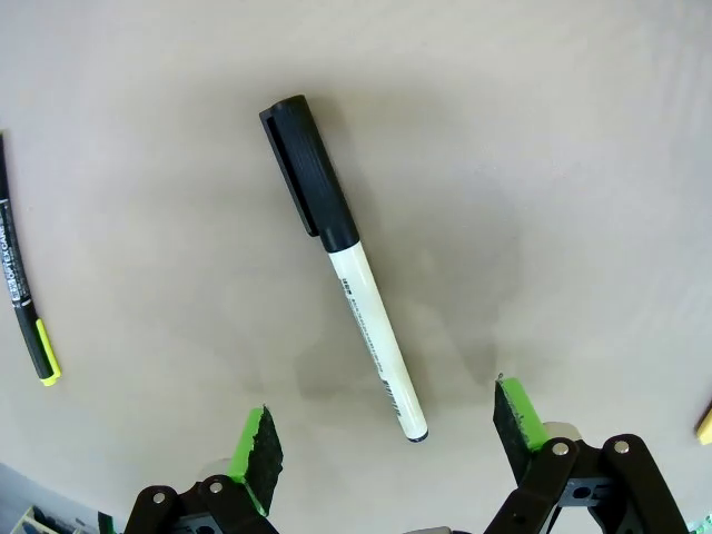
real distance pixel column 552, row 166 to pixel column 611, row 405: 11.7 centimetres
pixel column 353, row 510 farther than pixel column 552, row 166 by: 6.5 centimetres
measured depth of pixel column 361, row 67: 11.7 centimetres
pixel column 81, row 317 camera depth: 15.8 centimetres
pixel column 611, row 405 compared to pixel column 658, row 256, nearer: Pixel column 658, row 256
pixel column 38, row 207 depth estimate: 14.1 centimetres
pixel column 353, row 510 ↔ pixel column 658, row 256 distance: 19.0 centimetres
